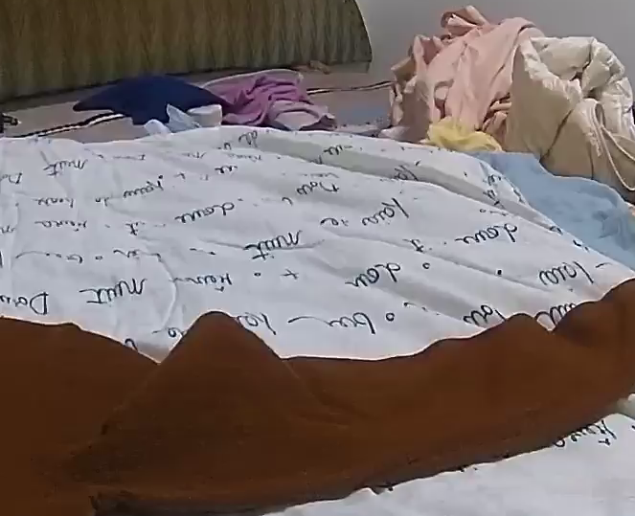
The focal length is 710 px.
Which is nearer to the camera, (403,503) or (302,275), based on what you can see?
(403,503)

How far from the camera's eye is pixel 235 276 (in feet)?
1.573

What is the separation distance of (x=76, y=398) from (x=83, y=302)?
0.397ft

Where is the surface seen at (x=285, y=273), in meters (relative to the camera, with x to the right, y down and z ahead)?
(-0.022, 0.010, 0.488)

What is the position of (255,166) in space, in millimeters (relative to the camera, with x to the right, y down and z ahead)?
(-60, -92, 711)

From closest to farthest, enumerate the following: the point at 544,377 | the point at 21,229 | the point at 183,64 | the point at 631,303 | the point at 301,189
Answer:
the point at 544,377
the point at 631,303
the point at 21,229
the point at 301,189
the point at 183,64

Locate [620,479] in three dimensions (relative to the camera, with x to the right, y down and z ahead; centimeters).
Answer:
(14.6, 9.4, 30.3)

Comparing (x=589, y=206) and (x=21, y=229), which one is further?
(x=589, y=206)

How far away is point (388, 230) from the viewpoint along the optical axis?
22.57 inches

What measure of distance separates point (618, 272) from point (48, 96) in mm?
1359

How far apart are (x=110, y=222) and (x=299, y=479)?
0.346 meters

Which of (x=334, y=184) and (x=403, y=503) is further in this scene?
(x=334, y=184)

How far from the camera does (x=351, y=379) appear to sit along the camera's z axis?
1.202ft

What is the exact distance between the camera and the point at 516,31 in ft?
3.913

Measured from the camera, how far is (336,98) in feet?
5.075

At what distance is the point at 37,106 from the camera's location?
1.395 metres

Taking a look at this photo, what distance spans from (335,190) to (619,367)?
32.8 centimetres

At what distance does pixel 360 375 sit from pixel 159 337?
0.119 meters

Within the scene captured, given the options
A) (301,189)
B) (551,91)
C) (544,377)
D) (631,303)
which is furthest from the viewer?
(551,91)

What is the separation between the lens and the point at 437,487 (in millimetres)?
292

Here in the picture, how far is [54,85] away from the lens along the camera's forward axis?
1.520 m

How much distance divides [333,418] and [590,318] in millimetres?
200

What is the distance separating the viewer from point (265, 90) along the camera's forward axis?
1318 mm
